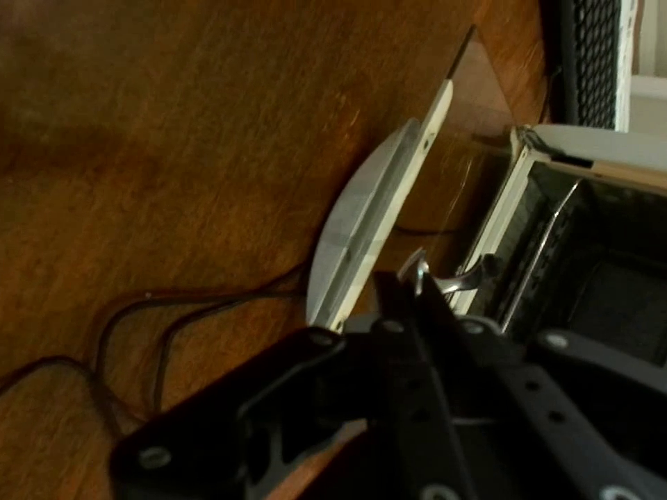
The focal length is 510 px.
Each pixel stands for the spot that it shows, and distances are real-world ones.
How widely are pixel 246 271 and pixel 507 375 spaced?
8.00 inches

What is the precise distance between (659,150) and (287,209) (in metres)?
0.287

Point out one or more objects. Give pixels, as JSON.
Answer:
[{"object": "metal rack bar", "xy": [541, 246]}]

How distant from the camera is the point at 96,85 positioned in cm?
19.4

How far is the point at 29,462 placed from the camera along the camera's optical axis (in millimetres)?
224

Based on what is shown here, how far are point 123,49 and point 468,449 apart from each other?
0.190 meters

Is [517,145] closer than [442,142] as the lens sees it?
No

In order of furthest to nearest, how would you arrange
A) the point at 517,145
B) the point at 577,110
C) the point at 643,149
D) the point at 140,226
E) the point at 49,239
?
1. the point at 577,110
2. the point at 517,145
3. the point at 643,149
4. the point at 140,226
5. the point at 49,239

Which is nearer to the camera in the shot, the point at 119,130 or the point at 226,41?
the point at 119,130

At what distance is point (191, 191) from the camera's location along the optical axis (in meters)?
0.242

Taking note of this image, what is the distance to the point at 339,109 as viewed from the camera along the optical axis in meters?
0.301

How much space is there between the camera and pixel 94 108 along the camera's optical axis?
0.646 feet

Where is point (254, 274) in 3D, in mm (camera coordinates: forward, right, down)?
(292, -46, 14)

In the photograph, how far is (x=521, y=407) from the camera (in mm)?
92

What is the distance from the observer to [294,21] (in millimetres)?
256

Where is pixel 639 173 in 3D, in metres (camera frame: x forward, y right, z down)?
(0.400, 0.232, -0.058)

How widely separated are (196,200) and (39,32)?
0.096m

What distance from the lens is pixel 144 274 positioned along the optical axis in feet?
0.779
